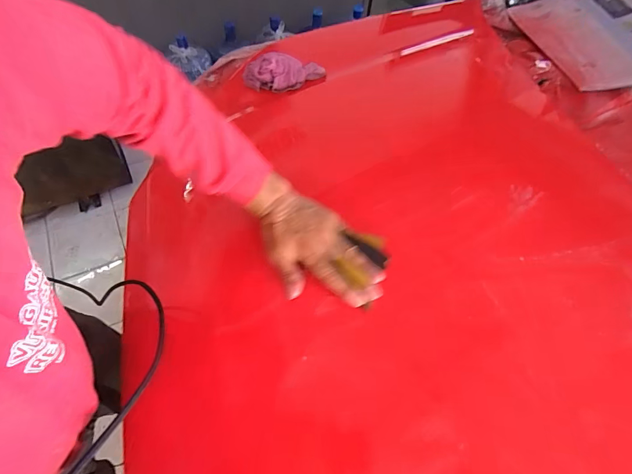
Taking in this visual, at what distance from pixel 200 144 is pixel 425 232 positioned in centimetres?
31.3

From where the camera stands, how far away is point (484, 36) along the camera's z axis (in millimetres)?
803

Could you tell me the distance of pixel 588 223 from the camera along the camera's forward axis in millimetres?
502

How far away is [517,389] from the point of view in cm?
39.3

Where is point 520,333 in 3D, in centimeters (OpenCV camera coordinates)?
(24.5, 11.6, 42.6)

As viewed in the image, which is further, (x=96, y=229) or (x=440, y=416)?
(x=96, y=229)

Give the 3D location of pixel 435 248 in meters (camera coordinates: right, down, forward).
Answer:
(0.162, 0.015, 0.480)

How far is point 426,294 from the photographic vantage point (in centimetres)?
45.2

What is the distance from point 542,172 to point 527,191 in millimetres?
54

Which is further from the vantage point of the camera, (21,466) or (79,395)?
(79,395)

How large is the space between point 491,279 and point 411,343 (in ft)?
0.461

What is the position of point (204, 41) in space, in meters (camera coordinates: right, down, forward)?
(-0.627, -1.096, 1.987)

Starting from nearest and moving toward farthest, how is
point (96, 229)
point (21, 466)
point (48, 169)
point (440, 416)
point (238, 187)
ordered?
point (21, 466) → point (440, 416) → point (238, 187) → point (48, 169) → point (96, 229)

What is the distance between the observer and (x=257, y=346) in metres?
0.436

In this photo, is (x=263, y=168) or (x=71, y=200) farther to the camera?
(x=71, y=200)

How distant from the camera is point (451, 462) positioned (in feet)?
1.182

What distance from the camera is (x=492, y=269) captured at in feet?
1.538

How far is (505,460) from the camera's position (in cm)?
35.9

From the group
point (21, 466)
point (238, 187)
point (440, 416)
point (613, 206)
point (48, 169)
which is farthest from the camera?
point (48, 169)

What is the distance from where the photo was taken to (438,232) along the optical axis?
493 millimetres

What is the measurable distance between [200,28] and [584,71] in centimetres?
193.5

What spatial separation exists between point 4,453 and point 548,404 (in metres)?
0.492

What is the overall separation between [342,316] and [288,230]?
0.130 meters
